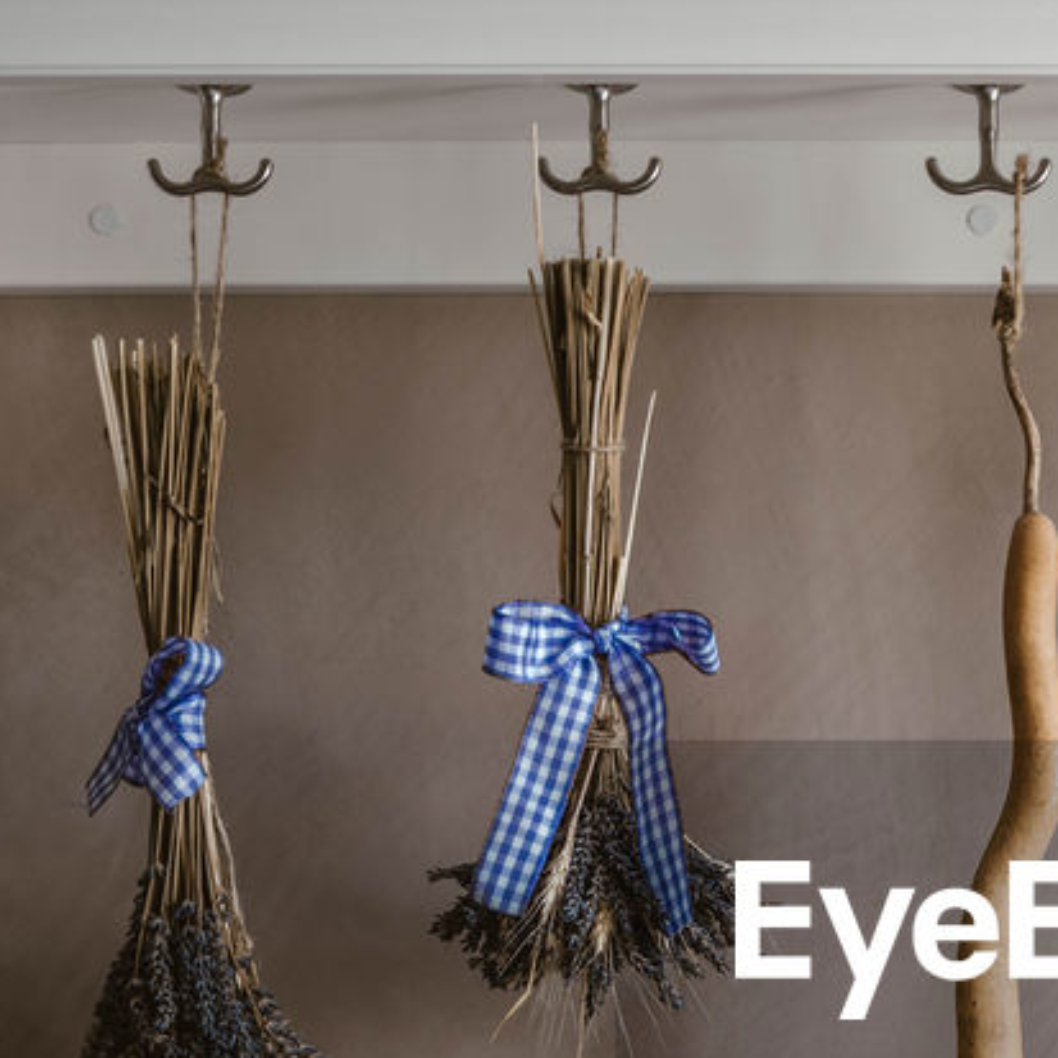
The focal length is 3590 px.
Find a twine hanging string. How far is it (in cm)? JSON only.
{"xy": [1010, 336], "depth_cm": 121.2}
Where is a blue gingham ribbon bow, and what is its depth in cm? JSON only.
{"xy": [564, 733], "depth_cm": 118.1}
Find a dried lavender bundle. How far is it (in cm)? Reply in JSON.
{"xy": [183, 931], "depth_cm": 119.4}
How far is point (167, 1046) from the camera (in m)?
1.18
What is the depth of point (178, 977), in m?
1.19
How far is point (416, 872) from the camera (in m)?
1.29
